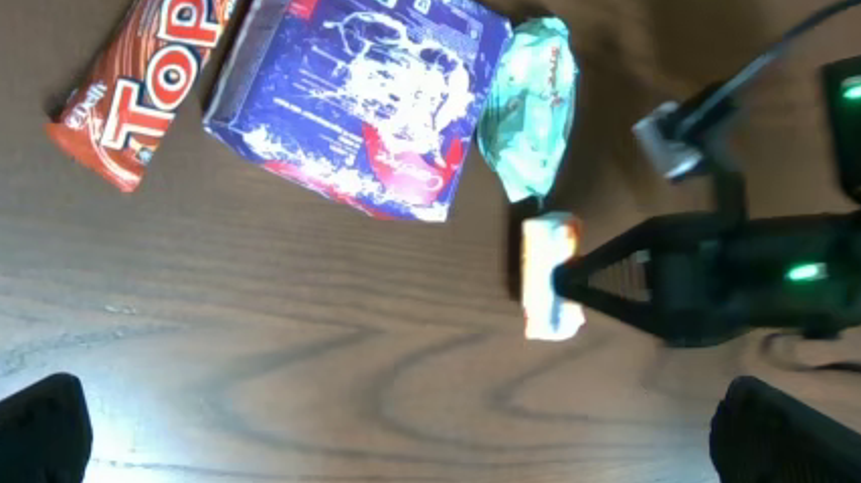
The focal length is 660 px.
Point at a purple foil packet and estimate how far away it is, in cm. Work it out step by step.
Position in the image: (360, 67)
Endpoints: (248, 17), (476, 120)
Apparent size = √((476 − 248)² + (120 − 17)²) = 250 px
Actual size ≈ 12.7 cm
Distance from the camera = focal length × actual size ÷ apparent size = 660 × 12.7 ÷ 250 = 33.5 cm
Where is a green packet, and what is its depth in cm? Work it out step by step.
Position in the image: (526, 120)
Endpoints: (504, 188), (560, 21)
Apparent size = √((560 − 504)² + (188 − 21)²) = 176 px
Actual size ≈ 10.7 cm
Distance from the camera = focal length × actual size ÷ apparent size = 660 × 10.7 ÷ 176 = 40.1 cm
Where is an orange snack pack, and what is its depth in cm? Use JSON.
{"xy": [108, 128], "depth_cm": 30.2}
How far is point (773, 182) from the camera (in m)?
0.558
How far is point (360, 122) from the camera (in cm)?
32.2
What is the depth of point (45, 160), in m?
0.311
